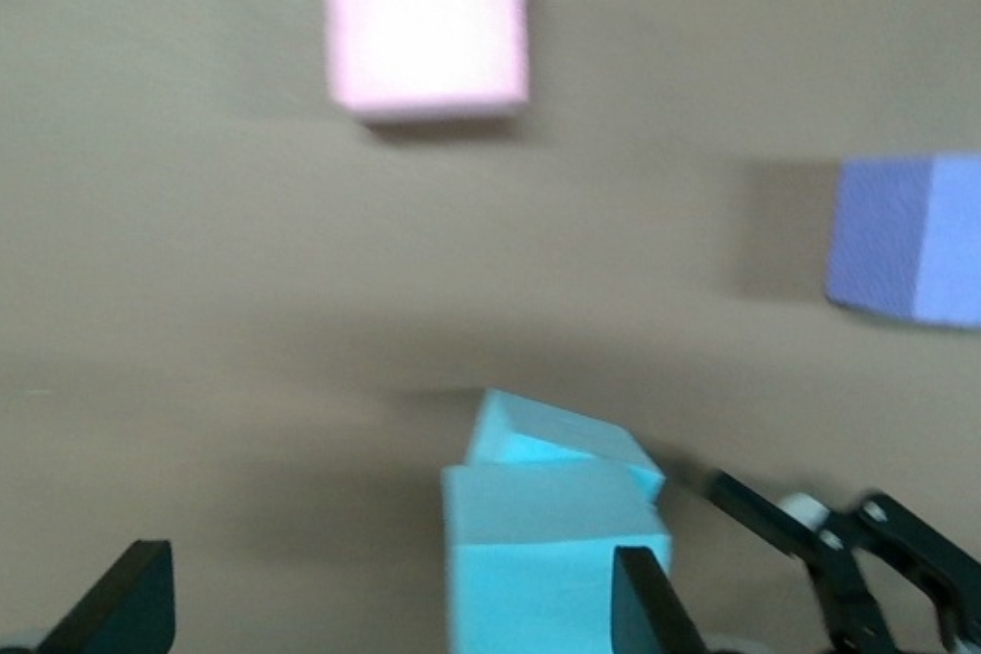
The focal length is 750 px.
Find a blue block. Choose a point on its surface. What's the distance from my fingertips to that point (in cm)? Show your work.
Where the fingertips would meet: pixel (395, 561), depth ≈ 16.4 cm
Blue block: pixel (943, 237), depth ≈ 25.3 cm
Ahead = object depth - fingertip depth = 25.3 - 16.4 = 8.9 cm
Right of the fingertips ≈ 18.2 cm
Down from the fingertips ≈ -7.7 cm
Total distance = sqrt(ahead^2 + right^2 + down^2) = sqrt(8.9^2 + 18.2^2 + (-7.7)^2) = 21.7 cm
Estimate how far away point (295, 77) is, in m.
0.305
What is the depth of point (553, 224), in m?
0.313
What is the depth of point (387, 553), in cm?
33.1
